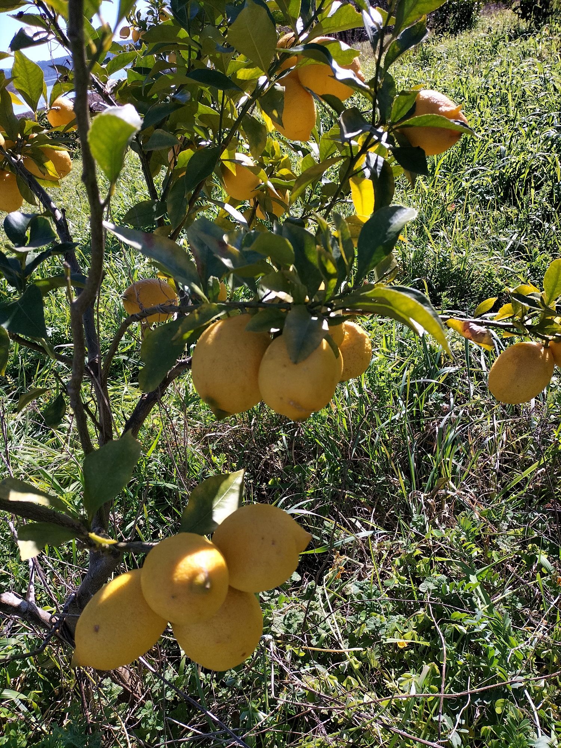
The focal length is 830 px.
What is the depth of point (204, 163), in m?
0.86
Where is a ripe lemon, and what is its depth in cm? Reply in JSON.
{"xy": [229, 365], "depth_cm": 64.3}
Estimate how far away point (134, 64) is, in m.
1.13
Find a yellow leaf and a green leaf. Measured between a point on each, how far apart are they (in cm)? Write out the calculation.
Yellow leaf: pixel (472, 333), depth ≈ 88.1 cm
Green leaf: pixel (161, 254), depth ≈ 69.3 cm
Gap across the image ≈ 30.9 cm
Depth gap = 88.1 - 69.3 = 18.8 cm
Distance = sqrt(gap across the image^2 + depth gap^2) = sqrt(30.9^2 + 18.8^2) = 36.2 cm
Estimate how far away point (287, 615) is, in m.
1.32
